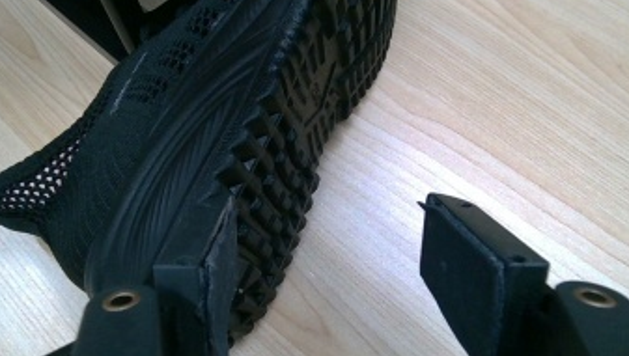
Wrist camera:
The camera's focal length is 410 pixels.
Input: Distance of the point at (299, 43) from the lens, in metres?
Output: Approx. 0.144 metres.
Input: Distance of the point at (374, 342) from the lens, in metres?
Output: Approx. 0.179 metres.
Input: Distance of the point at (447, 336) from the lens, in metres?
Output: Approx. 0.182 metres.
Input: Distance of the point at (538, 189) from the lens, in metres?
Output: Approx. 0.215 metres.
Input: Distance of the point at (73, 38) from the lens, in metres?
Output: Approx. 0.250 metres.
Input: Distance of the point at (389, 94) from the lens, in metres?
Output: Approx. 0.238 metres.
